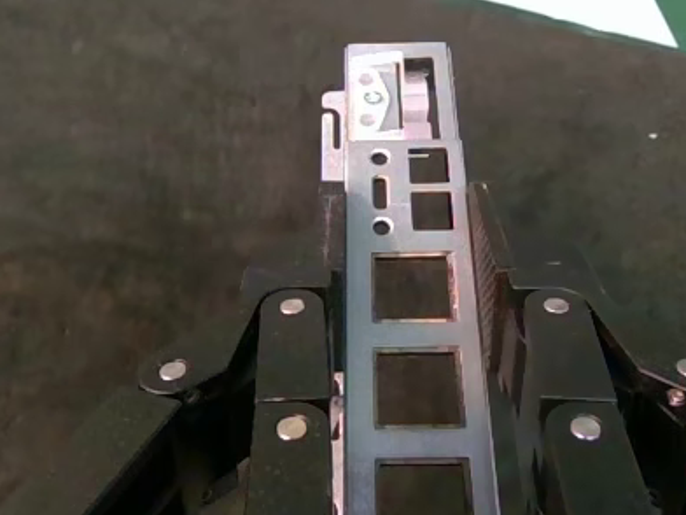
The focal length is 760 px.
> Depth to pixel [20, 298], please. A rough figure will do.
0.17 m
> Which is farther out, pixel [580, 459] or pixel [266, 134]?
Pixel [266, 134]
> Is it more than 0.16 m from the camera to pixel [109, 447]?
Nope
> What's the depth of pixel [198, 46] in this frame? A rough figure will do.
0.21 m
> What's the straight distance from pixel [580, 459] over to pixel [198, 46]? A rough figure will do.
0.16 m
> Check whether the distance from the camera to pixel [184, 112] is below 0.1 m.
Nope
